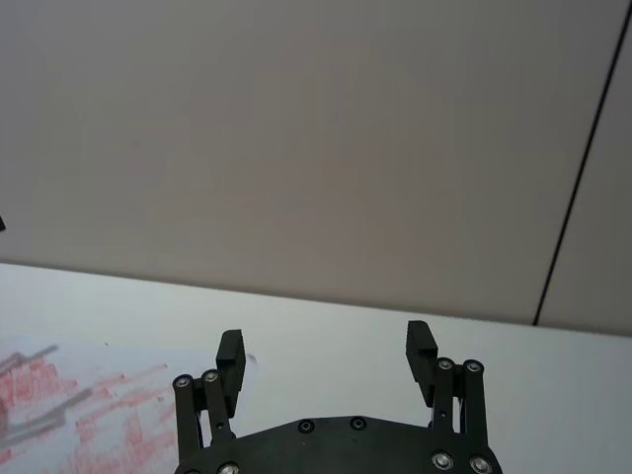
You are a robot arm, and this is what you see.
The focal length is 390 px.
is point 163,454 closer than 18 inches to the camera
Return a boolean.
True
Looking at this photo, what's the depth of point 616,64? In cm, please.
Around 30.4 centimeters.
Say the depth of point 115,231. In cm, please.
Looks like 48.6 centimeters.
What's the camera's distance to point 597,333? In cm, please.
That's 41.6 centimeters.
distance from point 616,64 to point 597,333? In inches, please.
~10.8 inches
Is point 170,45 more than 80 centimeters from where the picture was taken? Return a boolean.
False
